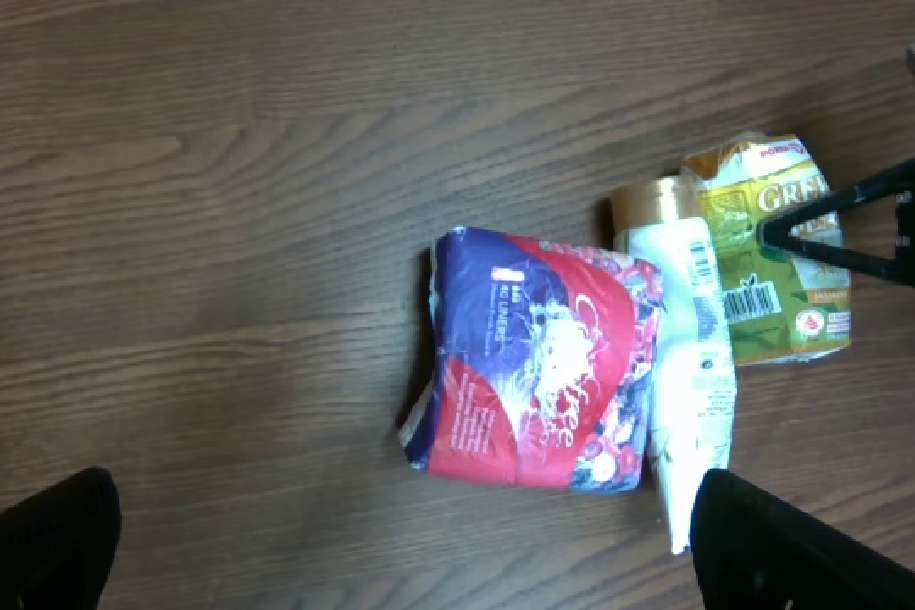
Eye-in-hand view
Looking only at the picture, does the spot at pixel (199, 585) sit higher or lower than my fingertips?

In the picture, the spot at pixel (199, 585) appears lower than the fingertips.

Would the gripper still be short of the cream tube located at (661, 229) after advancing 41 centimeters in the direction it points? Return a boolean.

False

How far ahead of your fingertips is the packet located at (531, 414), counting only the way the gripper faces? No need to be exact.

Close to 16 centimeters.

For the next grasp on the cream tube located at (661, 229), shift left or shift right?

Confirmed: right.

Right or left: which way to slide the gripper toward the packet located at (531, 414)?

For the packet located at (531, 414), it's right.

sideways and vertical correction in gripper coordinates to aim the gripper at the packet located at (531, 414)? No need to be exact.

You'd move 7 centimeters right and 10 centimeters down.

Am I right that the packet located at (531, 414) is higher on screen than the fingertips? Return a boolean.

True.

